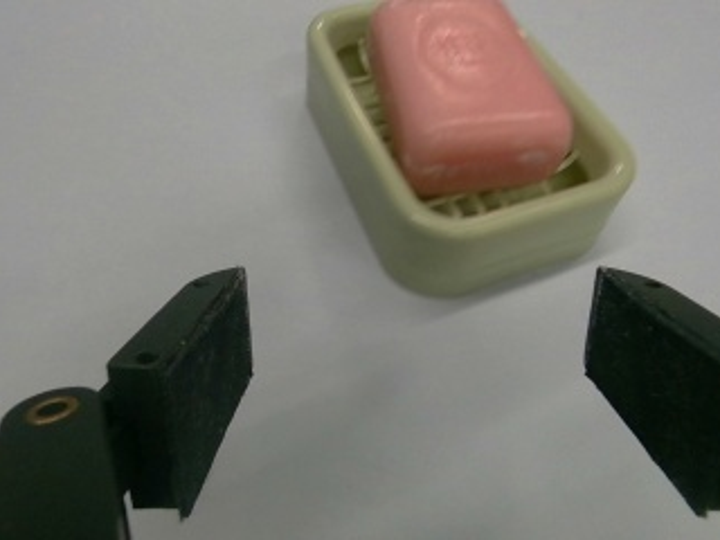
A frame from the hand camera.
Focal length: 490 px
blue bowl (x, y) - not in view
the pale cream soap dish at (464, 248) depth (from camera) - 14.3cm
the spot at (437, 273) depth estimate - 15.2cm
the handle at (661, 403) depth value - not found
